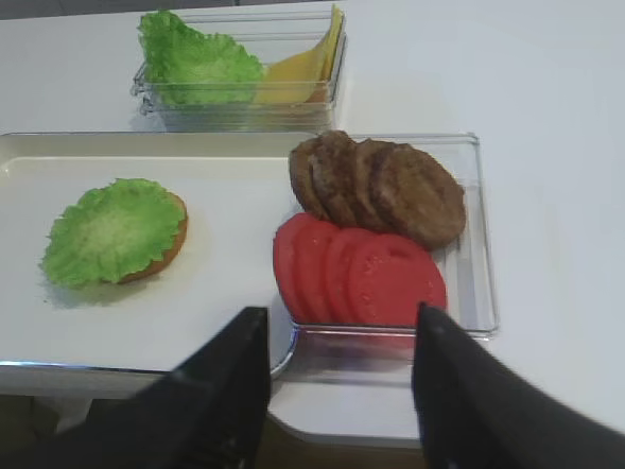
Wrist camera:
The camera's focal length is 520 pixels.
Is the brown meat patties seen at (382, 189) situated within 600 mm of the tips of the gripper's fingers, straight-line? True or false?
True

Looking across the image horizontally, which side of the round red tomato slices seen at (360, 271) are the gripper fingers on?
left

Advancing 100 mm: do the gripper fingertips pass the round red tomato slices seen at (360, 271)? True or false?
False

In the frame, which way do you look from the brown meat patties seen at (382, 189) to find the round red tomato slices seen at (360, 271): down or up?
down

